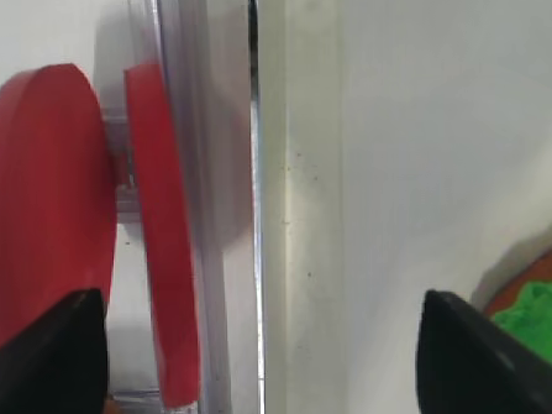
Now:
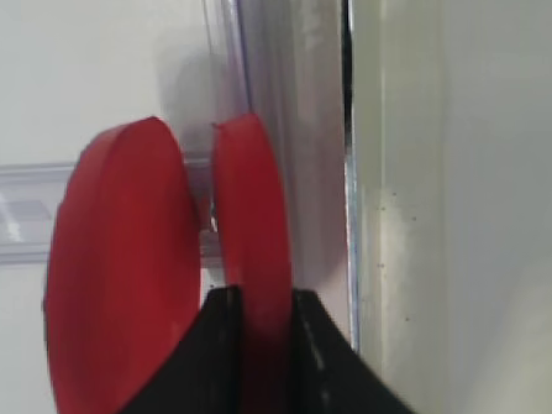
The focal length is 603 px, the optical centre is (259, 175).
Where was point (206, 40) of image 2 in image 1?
[126, 4]
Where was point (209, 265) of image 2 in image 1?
[125, 220]
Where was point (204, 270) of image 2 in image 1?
[120, 225]
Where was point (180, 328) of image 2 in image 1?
[96, 271]
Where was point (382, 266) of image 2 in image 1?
[287, 223]
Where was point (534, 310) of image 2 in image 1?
[419, 264]
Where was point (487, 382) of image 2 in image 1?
[380, 333]
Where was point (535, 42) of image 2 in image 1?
[417, 19]
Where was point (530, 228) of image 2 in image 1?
[415, 187]
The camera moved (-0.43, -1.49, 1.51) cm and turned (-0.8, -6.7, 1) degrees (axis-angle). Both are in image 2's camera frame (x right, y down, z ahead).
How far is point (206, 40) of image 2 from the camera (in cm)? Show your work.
In image 1: (126, 4)
Lens distortion: small
Corrected for the turn = (126, 4) rotated by (0.8, 6.7, -1) degrees = (195, 0)
Shift in y = 0 - 40 = -40 px
Pixels from centre = 0 - 175 = -175 px
Depth = (focal length * move down - pixels from centre * move ahead) / shift = (603 * (-1.49) - (-175) * 1.51) / (-40) = (-898.47 - (-264.25)) / (-40) = -634.22 / (-40) = 15.9 cm
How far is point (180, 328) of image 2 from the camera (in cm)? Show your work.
In image 1: (96, 271)
Lens distortion: small
Corrected for the turn = (96, 271) rotated by (0.8, 6.7, -1) degrees = (171, 262)
Shift in y = 262 - 328 = -66 px
Pixels from centre = 262 - 175 = 87 px
Depth = (focal length * move down - pixels from centre * move ahead) / shift = (603 * (-1.49) - 87 * 1.51) / (-66) = (-898.47 - 131.37) / (-66) = -1029.84 / (-66) = 15.6 cm
